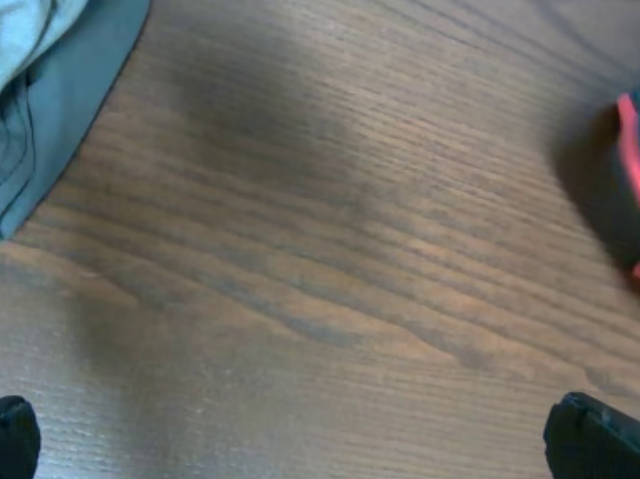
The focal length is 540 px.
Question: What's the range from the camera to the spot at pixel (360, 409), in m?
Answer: 0.258

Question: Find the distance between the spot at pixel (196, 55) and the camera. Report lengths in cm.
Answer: 27.1

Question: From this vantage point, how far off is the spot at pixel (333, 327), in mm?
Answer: 263

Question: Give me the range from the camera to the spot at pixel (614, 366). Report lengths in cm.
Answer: 31.2

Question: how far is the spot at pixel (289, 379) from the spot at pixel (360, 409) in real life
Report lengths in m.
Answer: 0.037

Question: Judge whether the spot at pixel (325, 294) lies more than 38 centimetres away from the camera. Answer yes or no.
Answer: no

